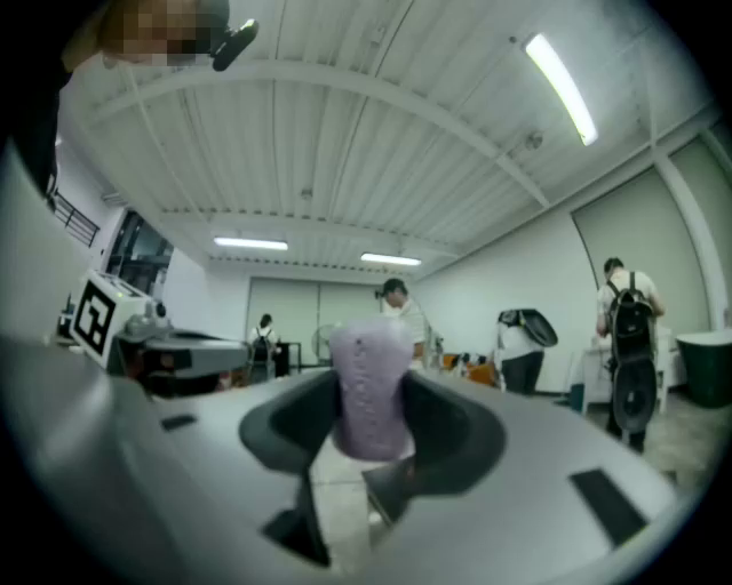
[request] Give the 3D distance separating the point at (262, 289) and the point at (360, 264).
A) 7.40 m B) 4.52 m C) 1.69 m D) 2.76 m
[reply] D
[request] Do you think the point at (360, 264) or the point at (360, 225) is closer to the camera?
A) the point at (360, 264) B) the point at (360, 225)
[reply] B
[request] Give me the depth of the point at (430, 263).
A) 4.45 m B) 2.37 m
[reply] A
